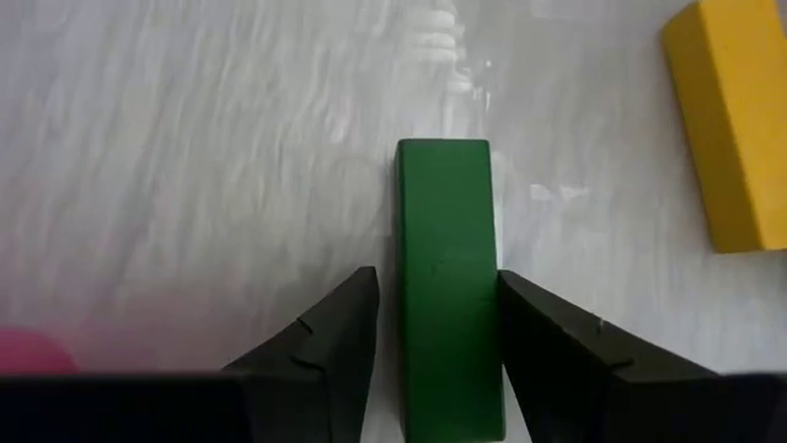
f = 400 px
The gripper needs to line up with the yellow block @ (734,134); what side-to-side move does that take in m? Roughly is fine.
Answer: For the yellow block @ (734,134): 0.09 m to the right.
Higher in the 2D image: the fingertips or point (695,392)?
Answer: The fingertips are higher in the 2D image.
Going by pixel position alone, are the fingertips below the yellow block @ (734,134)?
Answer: Yes.
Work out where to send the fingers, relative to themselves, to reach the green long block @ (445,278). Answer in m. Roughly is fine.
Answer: Head 0.00 m to the right, 0.01 m up and 0.01 m back.
